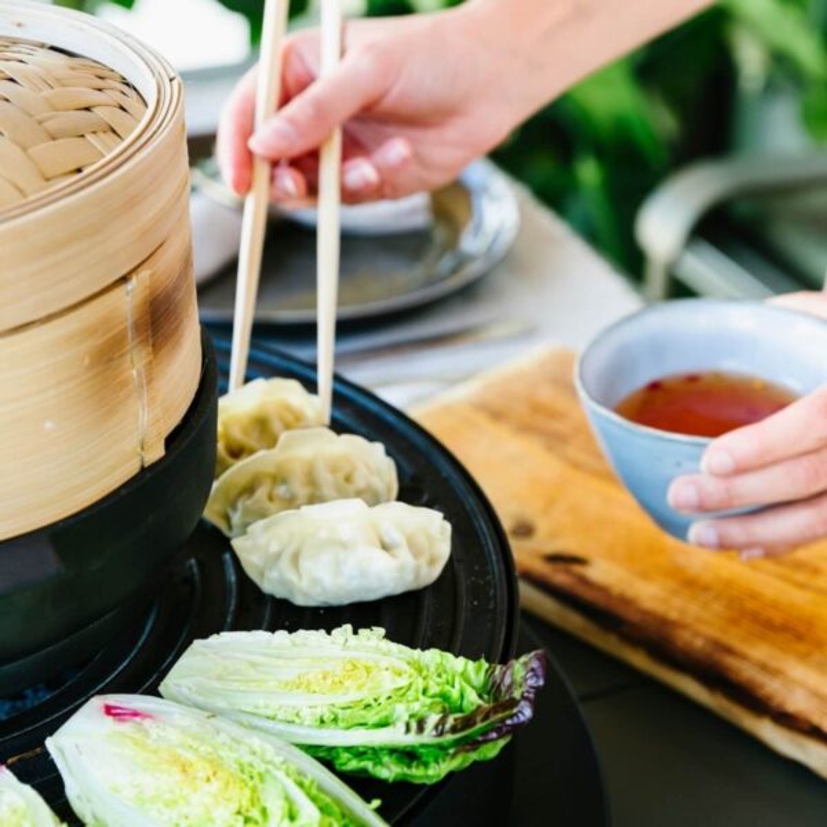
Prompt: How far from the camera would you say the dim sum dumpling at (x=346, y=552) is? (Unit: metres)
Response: 0.754 m

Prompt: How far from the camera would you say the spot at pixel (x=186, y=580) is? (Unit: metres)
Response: 0.778 m

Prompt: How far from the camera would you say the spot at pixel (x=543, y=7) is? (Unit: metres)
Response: 1.041 m

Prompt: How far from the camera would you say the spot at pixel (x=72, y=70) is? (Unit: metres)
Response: 0.690 m

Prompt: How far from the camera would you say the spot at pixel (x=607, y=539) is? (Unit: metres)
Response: 0.948 m

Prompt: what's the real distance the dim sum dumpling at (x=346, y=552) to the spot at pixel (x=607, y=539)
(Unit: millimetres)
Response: 229 mm

